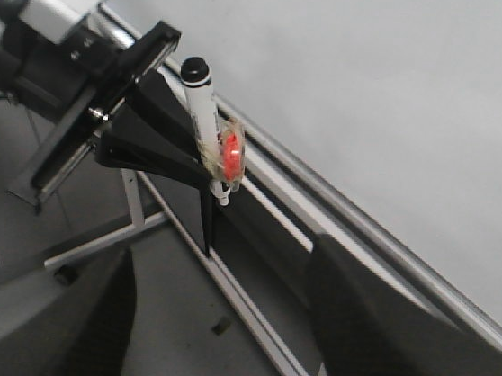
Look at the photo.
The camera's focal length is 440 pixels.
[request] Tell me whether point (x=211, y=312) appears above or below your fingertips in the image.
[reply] below
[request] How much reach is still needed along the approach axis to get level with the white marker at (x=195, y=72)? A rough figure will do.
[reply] 10 cm
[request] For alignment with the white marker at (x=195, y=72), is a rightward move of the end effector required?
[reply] no
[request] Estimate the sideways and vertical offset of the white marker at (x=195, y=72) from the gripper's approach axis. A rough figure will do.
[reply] 1 cm to the left and 3 cm up
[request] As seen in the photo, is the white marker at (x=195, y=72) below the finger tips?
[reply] no
